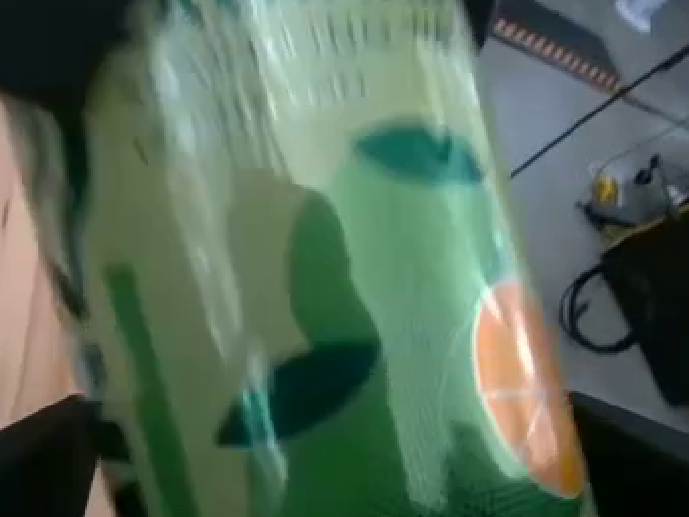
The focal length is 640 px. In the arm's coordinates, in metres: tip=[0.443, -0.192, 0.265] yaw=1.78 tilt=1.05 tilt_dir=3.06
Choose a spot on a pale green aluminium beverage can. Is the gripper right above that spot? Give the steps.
Pale green aluminium beverage can: pixel (346, 470)
Spot straight below the gripper: (330, 415)
Gap right in the image ~ -0.017 m (as if seen from straight overhead; perspective puts the point's pixel right of the landing spot)
Gap up in the image ~ -0.022 m
Image right, in the arm's axes = (cos(yaw), sin(yaw)) = (cos(1.78), sin(1.78)) = (-0.208, 0.978)
Image up, in the arm's axes = (-sin(yaw), cos(yaw)) = (-0.978, -0.208)
Move = gap right * image right + gap up * image up = -0.017 * (-0.208, 0.978) + (-0.022) * (-0.978, -0.208) = (0.025, -0.012) m
New position = tip + move = (0.443, -0.192) + (0.025, -0.012) = (0.468, -0.204) m
Distance to move = sqrt(0.025**2 + (-0.012)**2) = 0.028 m
Lined up (within 0.02 m)? 0.028 >= 0.02, so no
